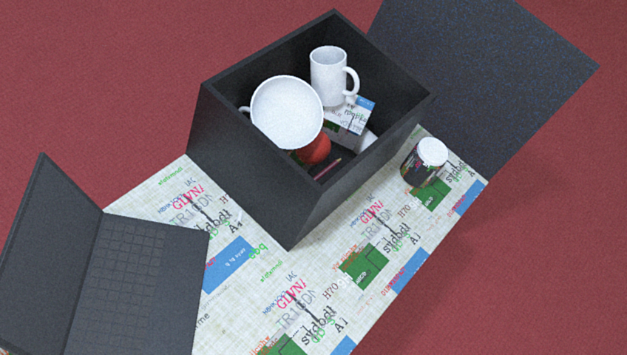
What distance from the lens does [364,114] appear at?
1.270 meters

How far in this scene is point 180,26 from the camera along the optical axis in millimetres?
2338

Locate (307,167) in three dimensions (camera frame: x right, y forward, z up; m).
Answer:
(-0.013, 1.266, 0.021)

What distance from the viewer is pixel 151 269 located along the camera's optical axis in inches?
41.82

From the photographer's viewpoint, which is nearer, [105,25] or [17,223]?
[17,223]

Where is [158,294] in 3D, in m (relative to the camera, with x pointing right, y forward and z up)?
(-0.272, 1.041, -0.206)

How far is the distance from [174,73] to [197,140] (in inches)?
43.27

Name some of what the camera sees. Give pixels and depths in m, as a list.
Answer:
- box (347,120): 1.258 m
- laptop (95,276): 1.025 m
- jar (424,162): 1.311 m
- bowl (287,112): 1.193 m

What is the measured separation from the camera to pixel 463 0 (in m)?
1.469

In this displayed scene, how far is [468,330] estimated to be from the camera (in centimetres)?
195.9

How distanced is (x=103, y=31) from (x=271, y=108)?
1.297m

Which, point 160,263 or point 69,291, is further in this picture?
point 160,263

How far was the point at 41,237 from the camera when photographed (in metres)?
0.922

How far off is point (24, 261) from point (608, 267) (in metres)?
2.147

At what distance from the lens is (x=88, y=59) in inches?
82.94

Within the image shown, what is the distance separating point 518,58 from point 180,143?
1.127m

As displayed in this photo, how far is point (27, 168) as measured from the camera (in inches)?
71.00

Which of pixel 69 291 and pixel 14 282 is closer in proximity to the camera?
pixel 14 282
